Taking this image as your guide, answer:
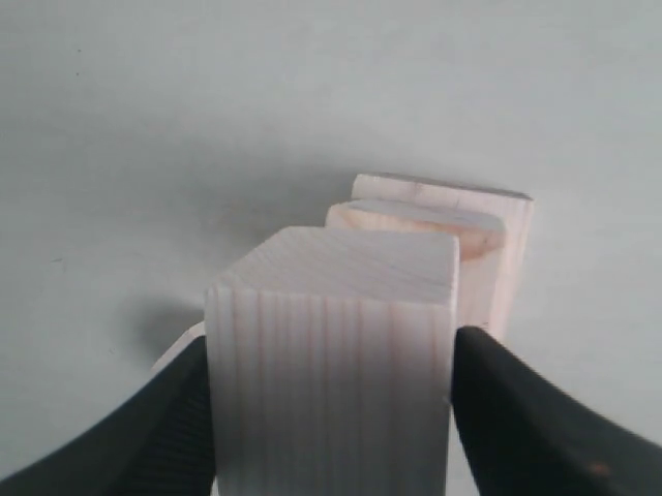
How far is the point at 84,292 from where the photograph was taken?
0.39m

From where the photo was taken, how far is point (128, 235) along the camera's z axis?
37.5 centimetres

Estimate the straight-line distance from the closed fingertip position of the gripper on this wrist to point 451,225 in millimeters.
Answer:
73

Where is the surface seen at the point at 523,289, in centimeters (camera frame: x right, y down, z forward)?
(11.3, 3.6, 29.9)

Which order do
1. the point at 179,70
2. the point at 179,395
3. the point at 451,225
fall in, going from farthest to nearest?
the point at 179,70
the point at 451,225
the point at 179,395

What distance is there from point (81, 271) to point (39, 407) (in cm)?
12.4

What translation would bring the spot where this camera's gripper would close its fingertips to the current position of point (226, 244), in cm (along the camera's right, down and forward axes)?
(-7.3, -2.2, 23.2)

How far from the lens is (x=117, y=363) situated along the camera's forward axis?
390mm

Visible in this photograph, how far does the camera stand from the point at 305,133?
326 millimetres

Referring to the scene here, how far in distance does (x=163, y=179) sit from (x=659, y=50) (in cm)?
30.8

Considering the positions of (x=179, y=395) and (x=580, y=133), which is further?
(x=580, y=133)

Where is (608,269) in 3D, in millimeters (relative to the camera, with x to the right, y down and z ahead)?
(154, 23, 284)

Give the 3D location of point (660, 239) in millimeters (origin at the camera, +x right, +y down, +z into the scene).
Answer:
(177, 6, 275)

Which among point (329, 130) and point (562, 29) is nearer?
point (562, 29)

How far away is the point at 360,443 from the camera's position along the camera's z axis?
0.319ft

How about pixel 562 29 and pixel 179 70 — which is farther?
pixel 179 70

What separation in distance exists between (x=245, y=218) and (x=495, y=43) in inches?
7.39

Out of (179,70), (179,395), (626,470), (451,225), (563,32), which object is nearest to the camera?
(626,470)

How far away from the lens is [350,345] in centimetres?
9.4

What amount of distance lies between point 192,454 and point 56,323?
36.2 cm

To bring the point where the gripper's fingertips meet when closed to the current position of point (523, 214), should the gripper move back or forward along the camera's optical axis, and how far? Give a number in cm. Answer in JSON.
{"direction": "forward", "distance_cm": 9.9}

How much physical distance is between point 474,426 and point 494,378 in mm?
18

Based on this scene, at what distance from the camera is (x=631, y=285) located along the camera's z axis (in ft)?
0.93

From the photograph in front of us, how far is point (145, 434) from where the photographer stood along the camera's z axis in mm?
78

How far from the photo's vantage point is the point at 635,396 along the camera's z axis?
0.29 meters

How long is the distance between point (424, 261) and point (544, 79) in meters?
0.21

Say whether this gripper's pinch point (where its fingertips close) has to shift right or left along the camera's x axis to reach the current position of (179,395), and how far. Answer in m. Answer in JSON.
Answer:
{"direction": "left", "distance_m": 0.028}
